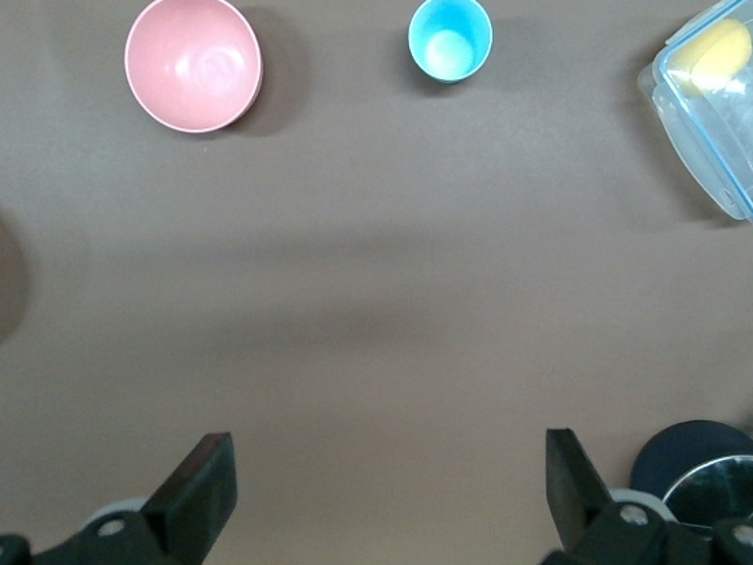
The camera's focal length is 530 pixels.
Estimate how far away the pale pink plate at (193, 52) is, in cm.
51.8
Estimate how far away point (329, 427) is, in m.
0.61
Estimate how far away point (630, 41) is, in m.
0.55
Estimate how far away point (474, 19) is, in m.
0.51
